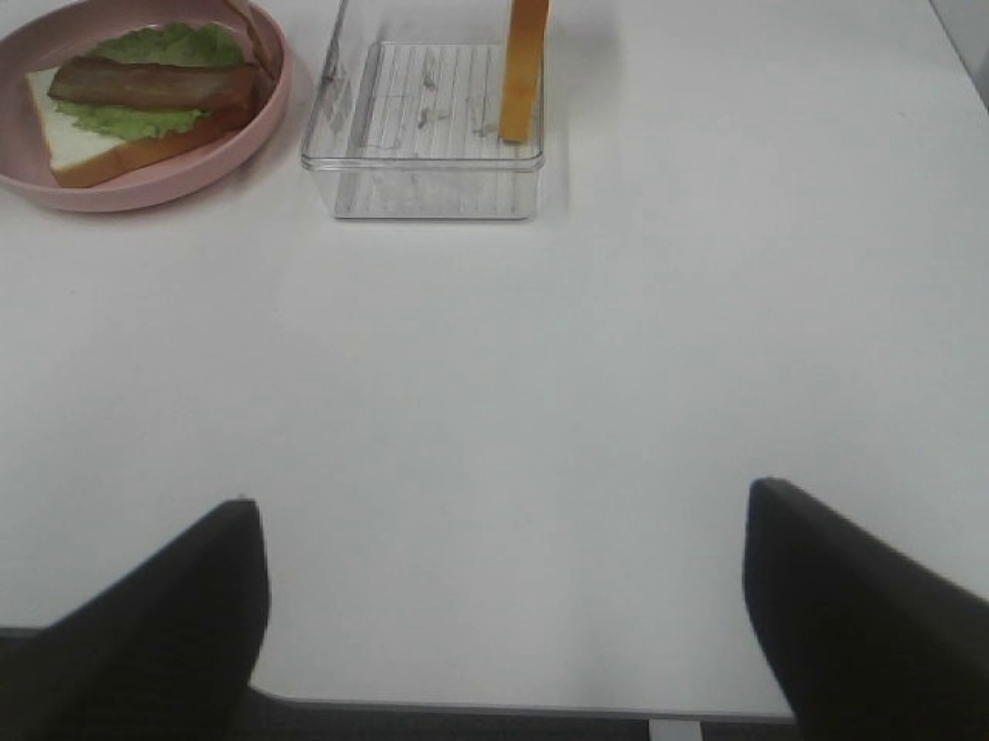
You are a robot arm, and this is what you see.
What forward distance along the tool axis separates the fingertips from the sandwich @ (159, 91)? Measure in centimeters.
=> Approximately 39 cm
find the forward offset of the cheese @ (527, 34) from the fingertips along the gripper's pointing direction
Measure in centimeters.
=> Approximately 35 cm
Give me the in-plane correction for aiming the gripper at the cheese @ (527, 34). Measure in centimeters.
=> 2 cm right; 8 cm up
